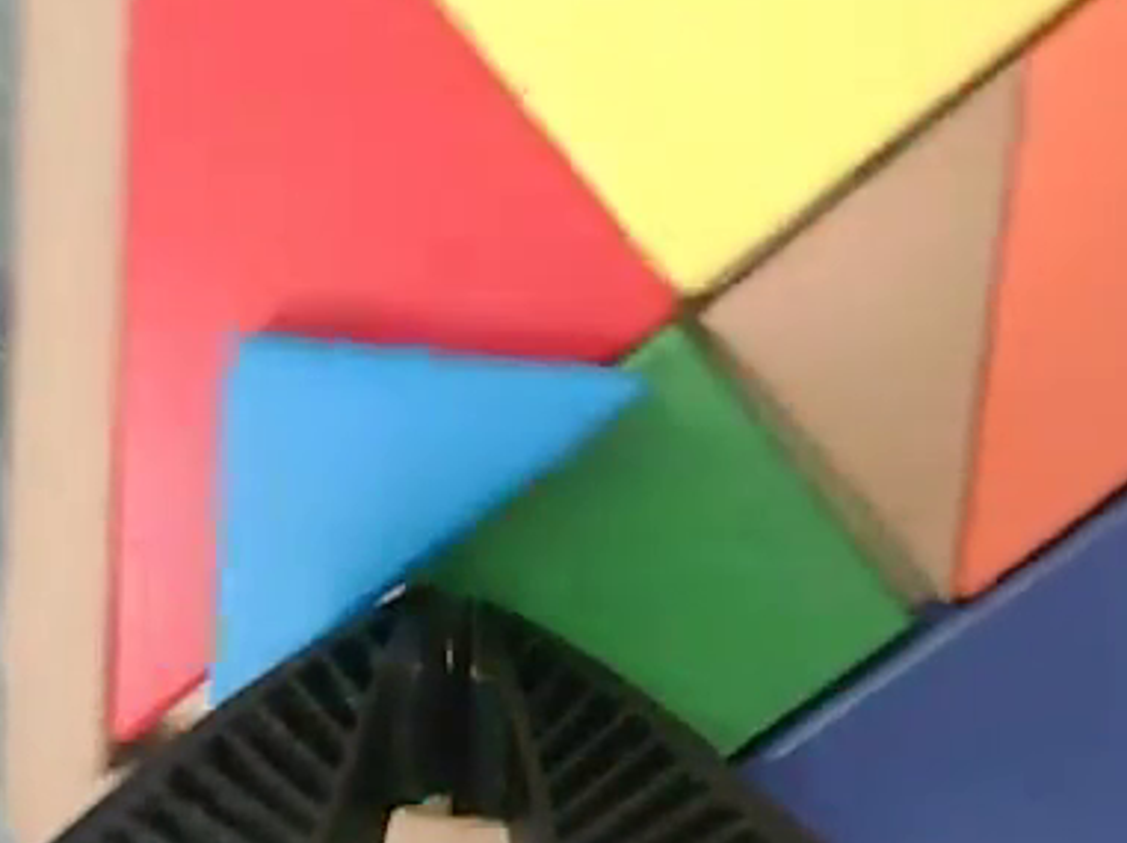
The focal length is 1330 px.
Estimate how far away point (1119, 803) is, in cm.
13.5
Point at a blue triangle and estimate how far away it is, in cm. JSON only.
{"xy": [353, 477], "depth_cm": 12.8}
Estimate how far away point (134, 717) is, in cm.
14.0
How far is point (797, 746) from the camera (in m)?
0.14
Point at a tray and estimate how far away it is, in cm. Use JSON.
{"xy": [57, 306], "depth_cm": 13.3}
